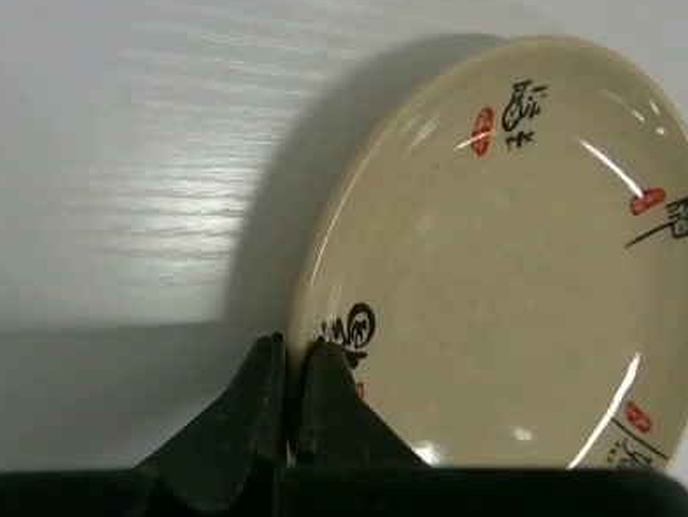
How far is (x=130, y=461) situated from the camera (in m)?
0.136

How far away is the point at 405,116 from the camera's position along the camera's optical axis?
0.509ft

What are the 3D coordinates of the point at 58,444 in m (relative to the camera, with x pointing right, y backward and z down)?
(-0.054, -0.128, 0.035)

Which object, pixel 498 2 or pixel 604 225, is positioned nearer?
pixel 498 2

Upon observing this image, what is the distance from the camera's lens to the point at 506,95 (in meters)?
0.168

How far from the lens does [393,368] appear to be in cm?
16.7

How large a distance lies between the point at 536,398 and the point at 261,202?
102 mm

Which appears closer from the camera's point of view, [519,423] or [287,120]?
[287,120]

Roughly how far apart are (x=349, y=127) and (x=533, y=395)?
0.094m

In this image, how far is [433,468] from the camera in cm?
3.4

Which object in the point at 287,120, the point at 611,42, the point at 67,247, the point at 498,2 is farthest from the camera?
the point at 611,42

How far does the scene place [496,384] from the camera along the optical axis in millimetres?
186

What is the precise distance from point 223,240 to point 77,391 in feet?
0.134

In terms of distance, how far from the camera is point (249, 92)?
0.462 feet

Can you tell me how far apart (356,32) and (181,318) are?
0.073 meters

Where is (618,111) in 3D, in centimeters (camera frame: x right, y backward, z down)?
(7.4, -18.7, -4.0)

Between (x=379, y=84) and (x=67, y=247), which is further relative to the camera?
(x=379, y=84)

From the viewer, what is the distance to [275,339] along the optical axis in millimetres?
145

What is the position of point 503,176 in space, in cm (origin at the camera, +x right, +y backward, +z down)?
(4.1, -17.6, -2.1)

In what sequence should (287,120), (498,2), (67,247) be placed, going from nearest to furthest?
(67,247)
(287,120)
(498,2)

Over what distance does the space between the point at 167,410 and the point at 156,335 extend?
0.052 feet

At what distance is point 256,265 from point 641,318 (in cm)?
13.0

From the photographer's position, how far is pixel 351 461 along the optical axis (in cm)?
8.2
